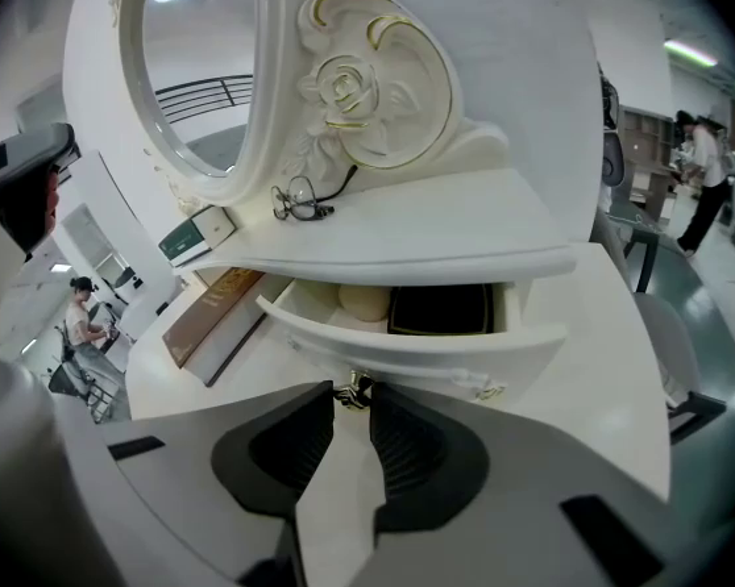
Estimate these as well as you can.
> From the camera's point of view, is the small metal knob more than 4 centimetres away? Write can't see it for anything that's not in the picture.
yes
